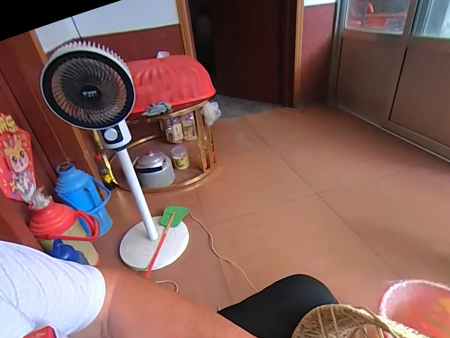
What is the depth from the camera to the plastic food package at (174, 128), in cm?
188.5
